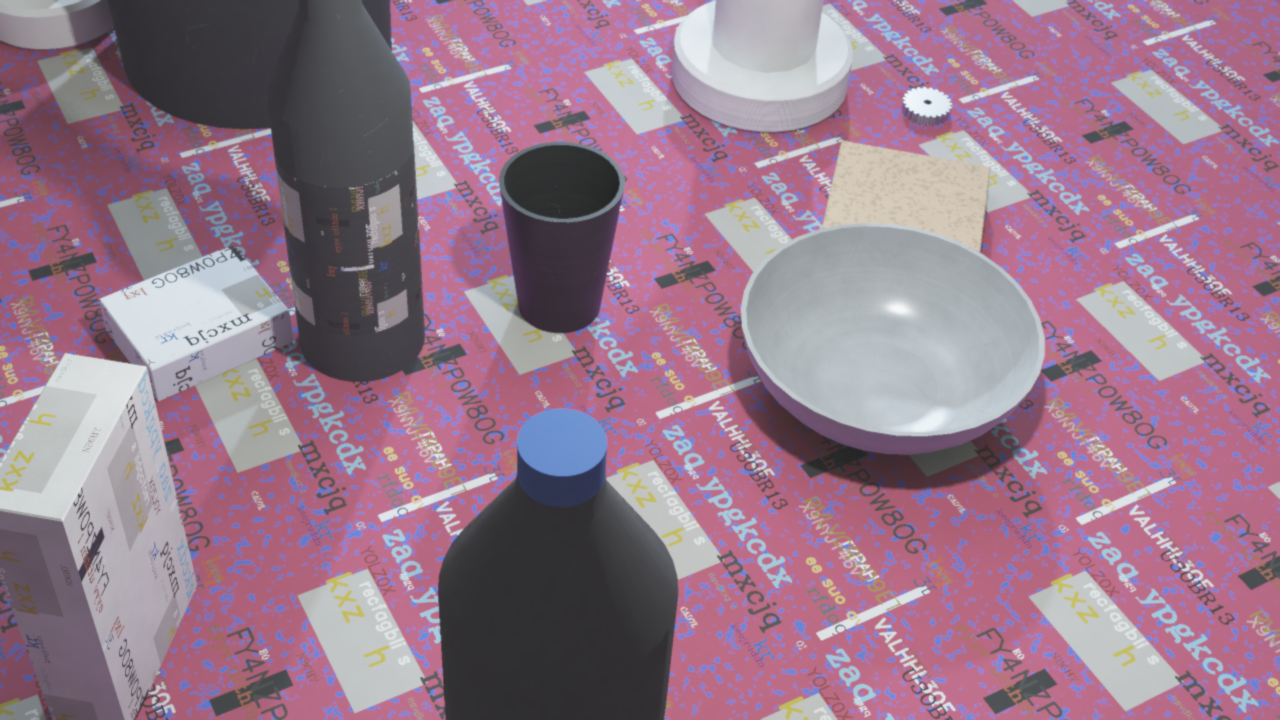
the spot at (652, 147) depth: 45.8 inches
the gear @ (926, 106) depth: 47.2 inches
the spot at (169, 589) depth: 33.1 inches
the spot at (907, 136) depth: 46.7 inches
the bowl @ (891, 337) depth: 40.8 inches
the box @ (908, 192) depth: 43.5 inches
